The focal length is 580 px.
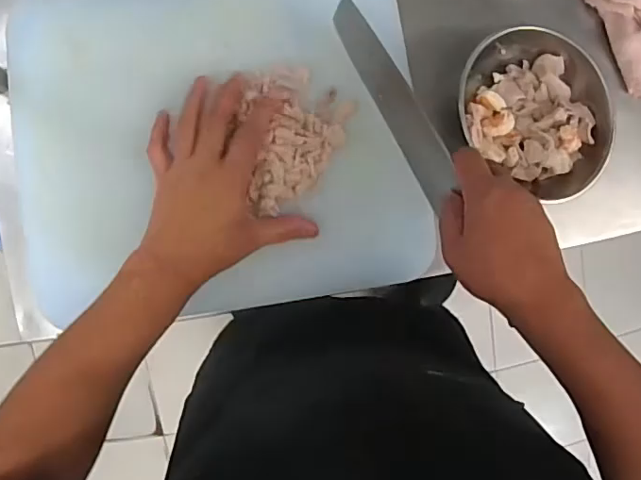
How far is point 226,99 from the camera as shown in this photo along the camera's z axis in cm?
49.9

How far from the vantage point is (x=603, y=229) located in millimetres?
604

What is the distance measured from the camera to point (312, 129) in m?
0.524

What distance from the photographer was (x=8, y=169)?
0.506 m

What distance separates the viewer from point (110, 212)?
1.663ft

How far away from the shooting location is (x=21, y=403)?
1.185ft

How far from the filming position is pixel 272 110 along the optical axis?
50.6 centimetres
